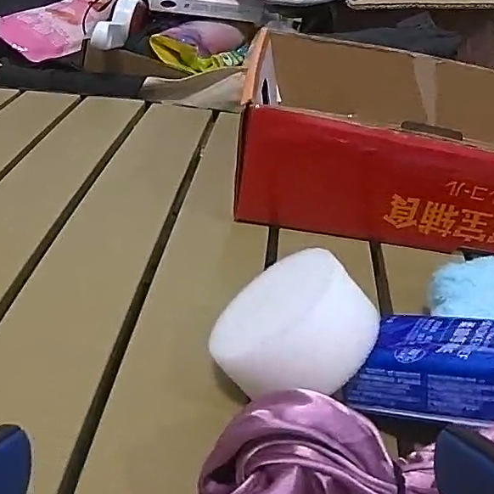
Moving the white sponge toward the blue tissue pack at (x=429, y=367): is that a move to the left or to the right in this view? Right
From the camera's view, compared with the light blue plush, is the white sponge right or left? Left
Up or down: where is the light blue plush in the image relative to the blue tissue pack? Up
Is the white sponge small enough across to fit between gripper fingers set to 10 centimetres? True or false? True
